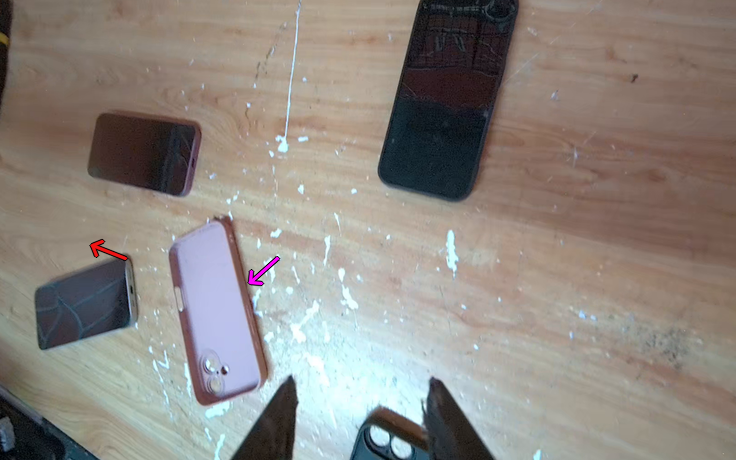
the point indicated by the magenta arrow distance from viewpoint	11.2 inches
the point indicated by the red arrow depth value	13.7 inches
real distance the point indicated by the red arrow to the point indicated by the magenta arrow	8.7 inches
